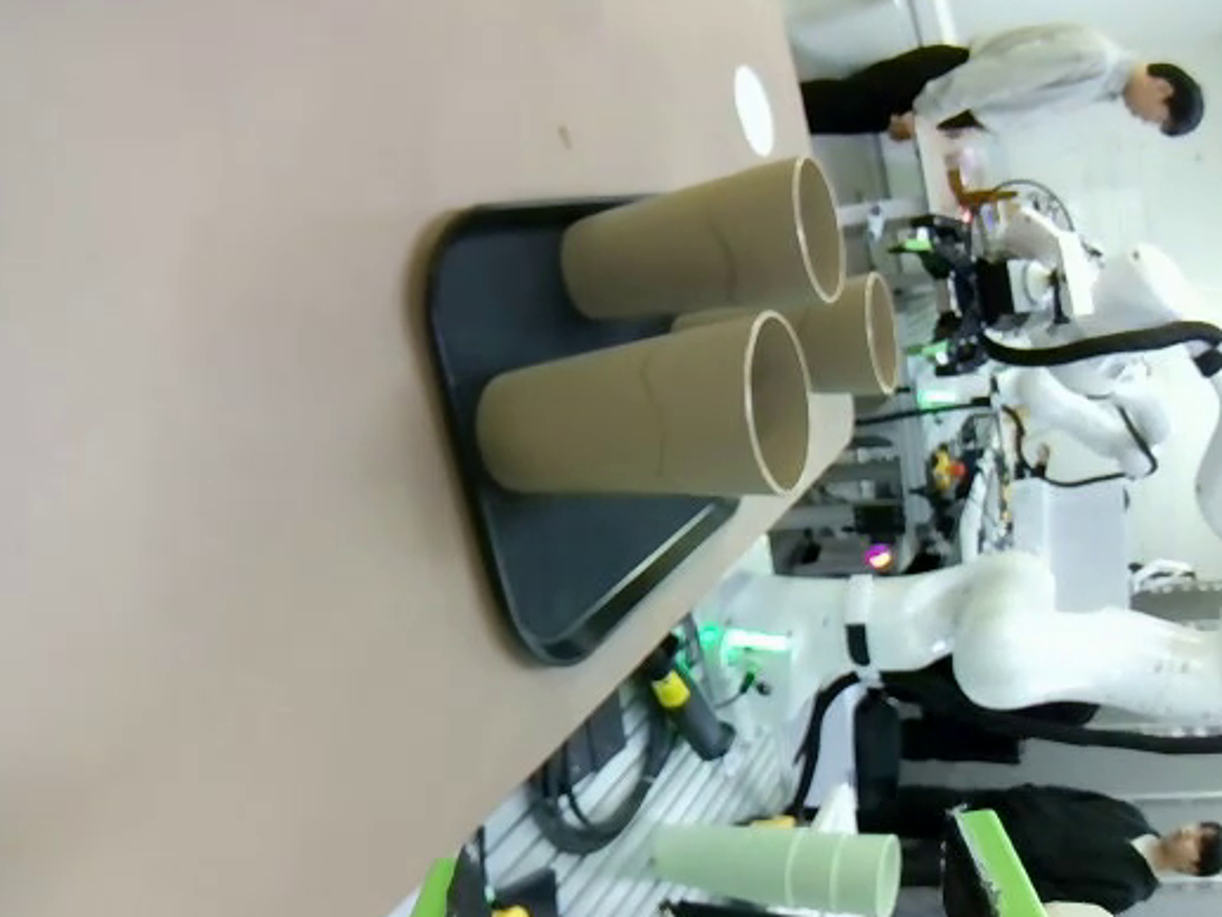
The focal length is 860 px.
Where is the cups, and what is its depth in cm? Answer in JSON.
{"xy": [651, 400], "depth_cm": 38.1}
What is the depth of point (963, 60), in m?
2.112
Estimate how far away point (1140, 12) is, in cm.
324.3
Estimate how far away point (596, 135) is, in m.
0.551
